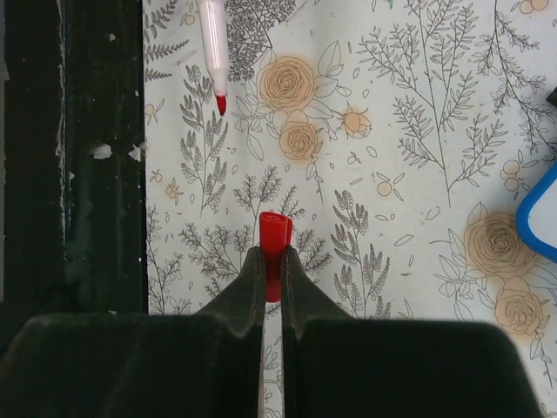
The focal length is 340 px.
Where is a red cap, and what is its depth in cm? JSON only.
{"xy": [275, 231], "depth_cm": 13.9}
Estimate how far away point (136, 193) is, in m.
0.253
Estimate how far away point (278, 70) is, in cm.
23.7
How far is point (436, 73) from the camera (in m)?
0.219
